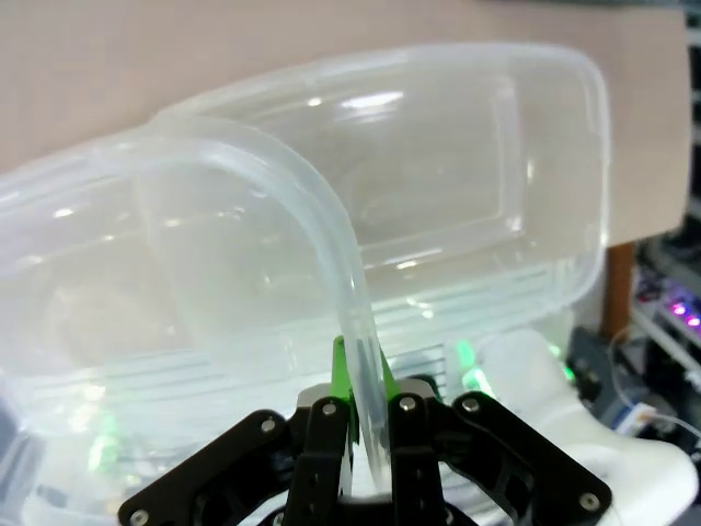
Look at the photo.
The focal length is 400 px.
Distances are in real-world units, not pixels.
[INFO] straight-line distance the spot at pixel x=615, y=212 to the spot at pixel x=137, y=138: 49 cm.
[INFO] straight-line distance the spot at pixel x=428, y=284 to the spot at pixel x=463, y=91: 18 cm.
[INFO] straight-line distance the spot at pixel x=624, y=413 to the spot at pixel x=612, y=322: 46 cm.
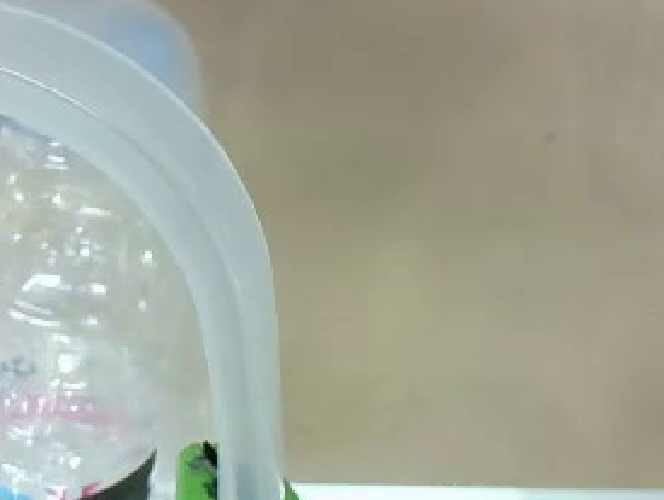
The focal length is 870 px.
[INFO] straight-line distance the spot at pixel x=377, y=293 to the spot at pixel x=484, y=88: 9 cm.
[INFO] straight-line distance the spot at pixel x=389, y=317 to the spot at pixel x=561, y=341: 7 cm.
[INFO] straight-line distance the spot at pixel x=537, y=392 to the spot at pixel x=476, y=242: 7 cm.
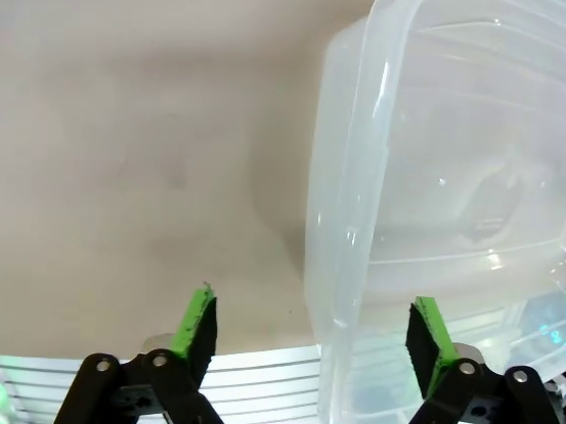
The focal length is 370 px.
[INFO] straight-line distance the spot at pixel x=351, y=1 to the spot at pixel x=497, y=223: 20 cm.
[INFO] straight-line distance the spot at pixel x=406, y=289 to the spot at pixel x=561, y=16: 25 cm.
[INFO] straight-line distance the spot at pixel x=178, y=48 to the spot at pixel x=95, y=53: 4 cm.
